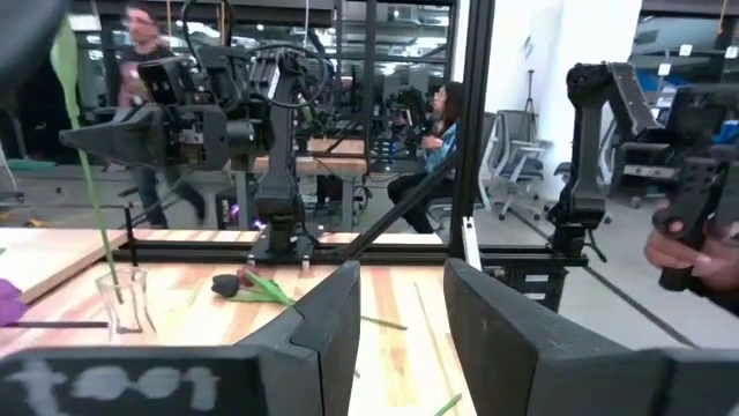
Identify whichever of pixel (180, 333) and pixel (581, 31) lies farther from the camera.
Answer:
It's pixel (581, 31).
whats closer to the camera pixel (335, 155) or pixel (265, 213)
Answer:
It's pixel (265, 213).
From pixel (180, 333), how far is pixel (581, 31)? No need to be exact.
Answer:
Approximately 476 centimeters.
